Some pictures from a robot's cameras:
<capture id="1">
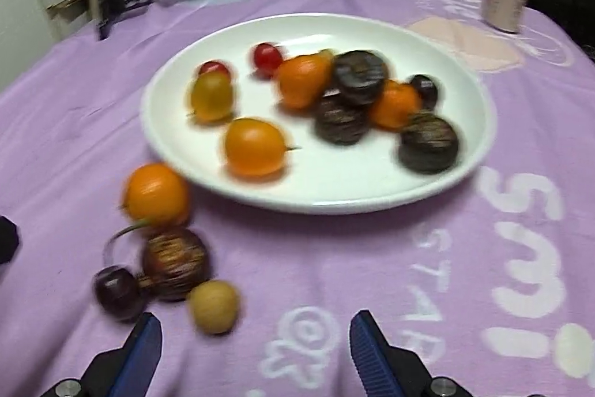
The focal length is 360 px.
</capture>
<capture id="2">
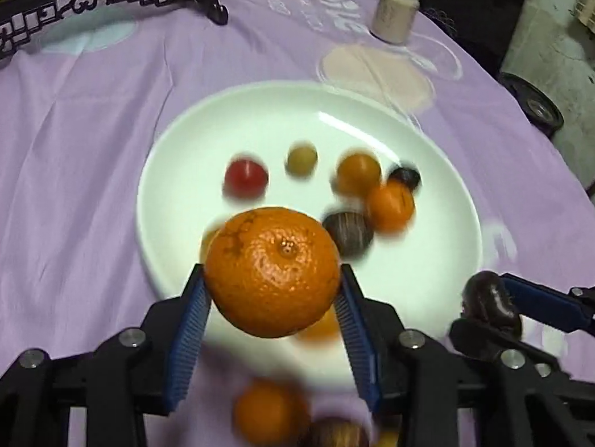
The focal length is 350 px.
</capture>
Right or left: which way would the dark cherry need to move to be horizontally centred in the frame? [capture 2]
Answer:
Left.
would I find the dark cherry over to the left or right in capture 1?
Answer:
Left.
